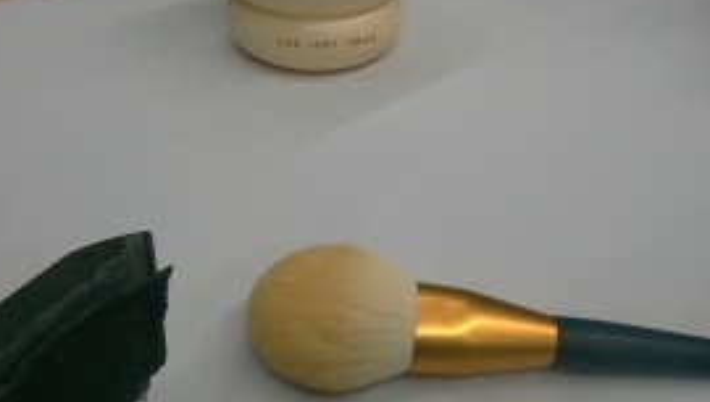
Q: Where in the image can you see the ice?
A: I don't see the ice anywhere in the frame.
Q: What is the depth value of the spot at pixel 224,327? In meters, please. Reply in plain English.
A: Around 0.202 metres.
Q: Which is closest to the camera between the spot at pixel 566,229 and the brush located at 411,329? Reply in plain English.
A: That's the brush located at 411,329.
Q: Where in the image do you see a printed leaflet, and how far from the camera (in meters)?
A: This image doesn't seem to have a printed leaflet in it.
